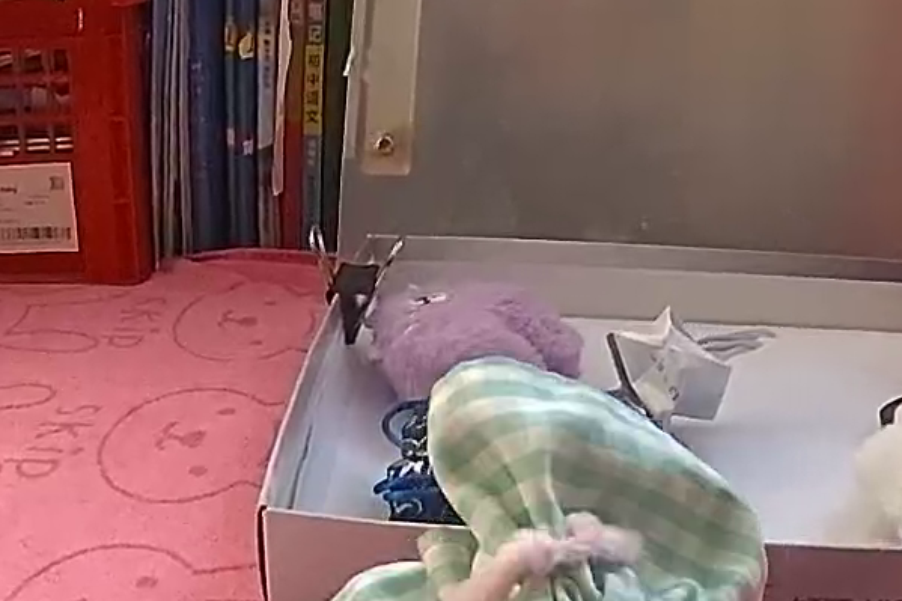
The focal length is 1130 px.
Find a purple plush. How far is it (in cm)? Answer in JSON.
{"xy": [428, 333], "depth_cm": 36.0}
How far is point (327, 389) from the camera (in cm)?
35.9
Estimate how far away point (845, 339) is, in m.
0.46
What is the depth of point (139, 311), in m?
0.46
